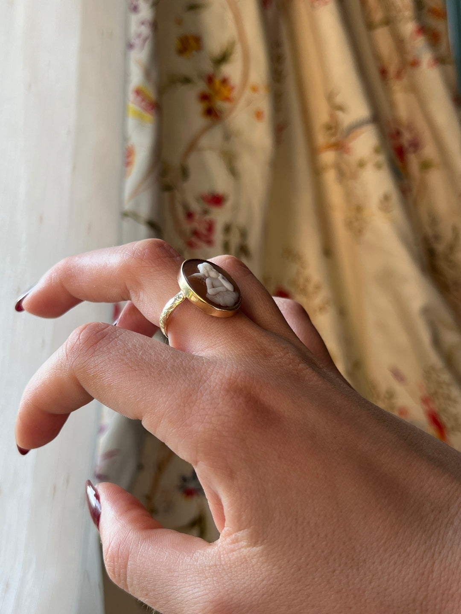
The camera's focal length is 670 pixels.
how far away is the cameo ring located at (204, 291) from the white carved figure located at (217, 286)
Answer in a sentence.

The straight-line distance between the white carved figure located at (217, 286) and the cameo ring located at (204, 291) is 0.5 cm.

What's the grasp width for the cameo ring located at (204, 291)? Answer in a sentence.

The span of the cameo ring located at (204, 291) from edge to edge is 2.1 cm.

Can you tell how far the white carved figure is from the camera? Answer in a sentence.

The camera sees the white carved figure at a depth of 18.2 cm.

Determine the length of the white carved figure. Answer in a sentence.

Tip to tip, the white carved figure measures about 1.5 cm.

